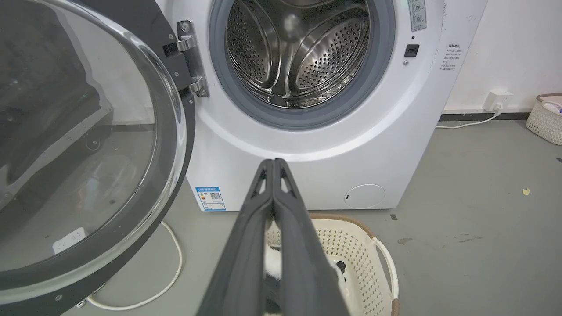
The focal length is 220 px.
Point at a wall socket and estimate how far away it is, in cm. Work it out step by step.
Location: (500, 97)
Opposite edges: (492, 111), (502, 90)
Size in pixels = √((502 − 492)² + (111 − 90)²) = 23 px
Physical size ≈ 10.4 cm
Distance from the camera = focal length × physical size ÷ size in pixels = 220 × 10.4 ÷ 23 = 99.5 cm
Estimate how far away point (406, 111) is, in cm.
44.2
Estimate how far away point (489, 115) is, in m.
1.029
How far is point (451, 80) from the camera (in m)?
0.398
